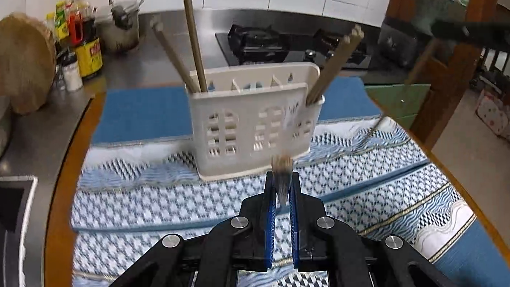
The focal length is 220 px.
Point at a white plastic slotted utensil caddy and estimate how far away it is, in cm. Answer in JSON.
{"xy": [254, 116], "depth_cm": 26.9}
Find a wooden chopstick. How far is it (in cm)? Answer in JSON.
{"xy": [348, 44], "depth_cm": 20.1}
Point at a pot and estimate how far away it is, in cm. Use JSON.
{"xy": [115, 20], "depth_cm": 54.3}
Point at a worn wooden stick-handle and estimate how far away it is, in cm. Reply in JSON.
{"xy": [187, 0], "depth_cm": 15.5}
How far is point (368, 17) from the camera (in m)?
1.271
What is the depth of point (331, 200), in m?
0.315
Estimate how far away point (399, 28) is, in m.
0.981
